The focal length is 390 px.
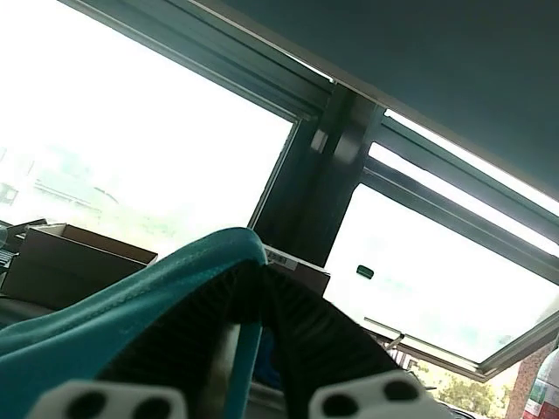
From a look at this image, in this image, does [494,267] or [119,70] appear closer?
[119,70]

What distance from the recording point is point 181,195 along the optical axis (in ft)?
2.92

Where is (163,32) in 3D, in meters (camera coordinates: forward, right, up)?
(0.814, -0.259, 0.365)

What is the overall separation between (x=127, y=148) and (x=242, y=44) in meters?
0.34

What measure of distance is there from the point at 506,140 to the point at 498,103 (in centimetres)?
6.3

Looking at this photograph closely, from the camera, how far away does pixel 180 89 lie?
0.87 m

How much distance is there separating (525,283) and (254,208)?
819 millimetres

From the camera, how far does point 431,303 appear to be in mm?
1099

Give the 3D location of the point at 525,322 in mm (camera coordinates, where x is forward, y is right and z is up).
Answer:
(1158, 691, -330)

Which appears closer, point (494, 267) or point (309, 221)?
point (309, 221)

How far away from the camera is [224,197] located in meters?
0.91

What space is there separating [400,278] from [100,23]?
0.93 meters

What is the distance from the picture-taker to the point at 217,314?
10.3 centimetres

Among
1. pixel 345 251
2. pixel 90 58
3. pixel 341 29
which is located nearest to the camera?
pixel 341 29

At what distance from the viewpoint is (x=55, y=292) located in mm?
544

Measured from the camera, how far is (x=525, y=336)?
1.14 m

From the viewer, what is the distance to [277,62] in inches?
33.51
